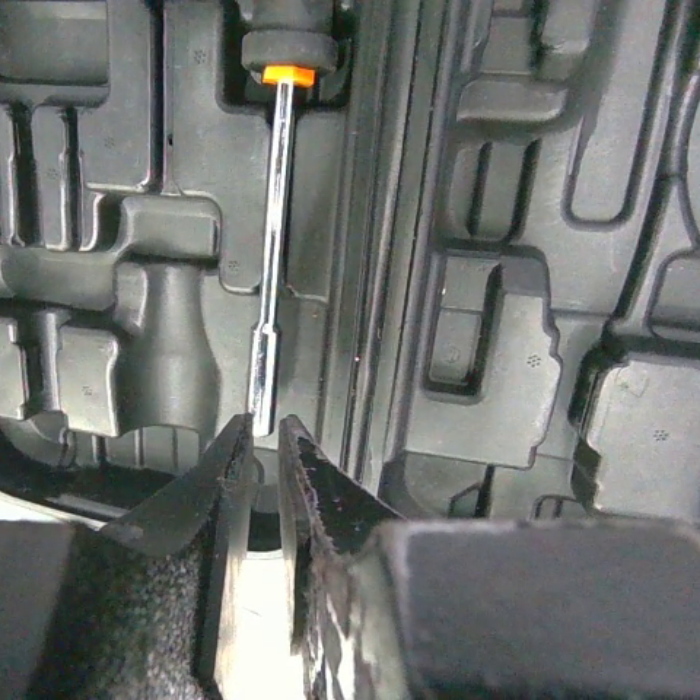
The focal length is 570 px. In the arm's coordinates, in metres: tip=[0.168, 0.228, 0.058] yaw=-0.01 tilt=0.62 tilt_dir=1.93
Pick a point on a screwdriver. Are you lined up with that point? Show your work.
Screwdriver: pixel (289, 44)
Where the gripper would land if it went straight down: (292, 386)
Error right in the image ~ 0.001 m
Error up in the image ~ 0.096 m
Image right, in the arm's axes = (cos(yaw), sin(yaw)) = (cos(-0.01), sin(-0.01)) = (1.000, -0.010)
Image up, in the arm's axes = (-sin(yaw), cos(yaw)) = (0.010, 1.000)
Move = error right * image right + error up * image up = 0.001 * (1.000, -0.010) + 0.096 * (0.010, 1.000) = (0.002, 0.096) m
Target = tip + move = (0.168, 0.228) + (0.002, 0.096) = (0.170, 0.324) m
Distance to move = sqrt(0.002**2 + 0.096**2) = 0.096 m
Lined up (within 0.02 m)? 0.096 >= 0.02, so no
